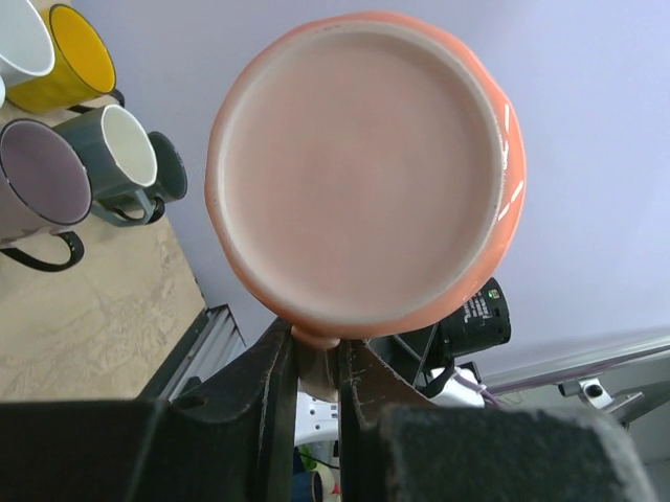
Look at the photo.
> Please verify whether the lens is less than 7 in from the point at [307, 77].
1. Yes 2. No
1.
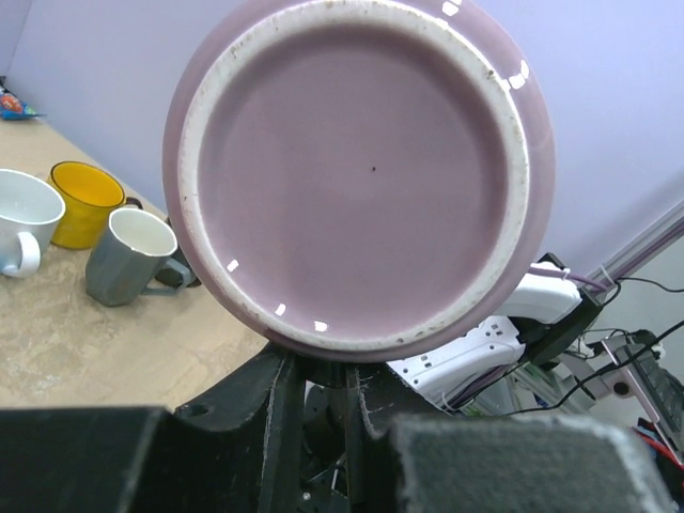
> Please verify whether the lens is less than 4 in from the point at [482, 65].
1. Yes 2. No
1.
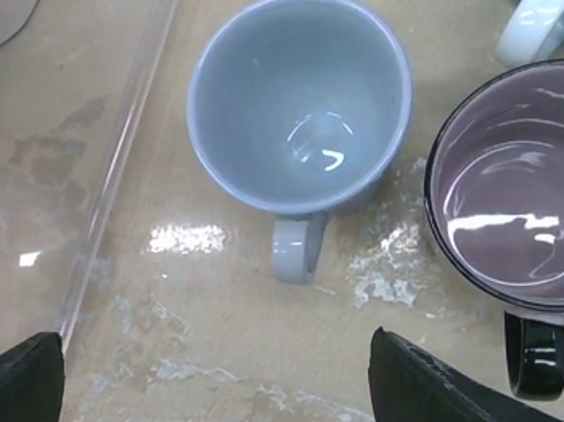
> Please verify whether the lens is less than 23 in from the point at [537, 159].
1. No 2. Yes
2.
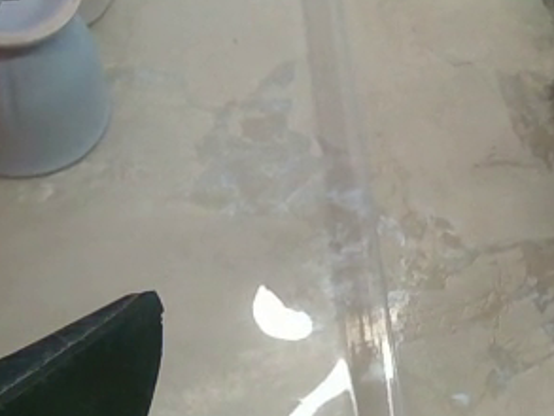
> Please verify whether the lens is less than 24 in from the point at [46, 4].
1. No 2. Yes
2.
